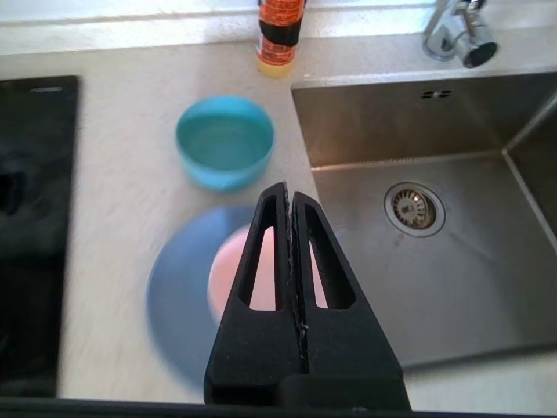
### the depth at the spot at (x=176, y=209) in millimeters? Use a full sentence.
From the lens, the spot at (x=176, y=209) is about 425 mm away.

### the depth at the round blue-grey plate at (x=178, y=291) in millimeters? Use a full sentence.
From the lens, the round blue-grey plate at (x=178, y=291) is about 369 mm away.

### the depth at the spot at (x=55, y=326) in millimeters? Use a full sentence.
From the lens, the spot at (x=55, y=326) is about 347 mm away.

### the depth at the spot at (x=88, y=198) in millimeters? Use a full sentence.
From the lens, the spot at (x=88, y=198) is about 413 mm away.

### the depth at the spot at (x=125, y=363) in millimeters? Use a full sentence.
From the lens, the spot at (x=125, y=363) is about 344 mm away.

### the depth at the spot at (x=58, y=184) in millimeters? Use a full sentence.
From the lens, the spot at (x=58, y=184) is about 414 mm away.

### camera to the spot at (x=272, y=161) distance pls
Answer in millimeters. Use a full sentence.
In camera coordinates, the spot at (x=272, y=161) has a depth of 478 mm.

### What distance separates the spot at (x=493, y=225) from the camera in millimeters? Use a full sentence.
The camera sees the spot at (x=493, y=225) at a depth of 746 mm.

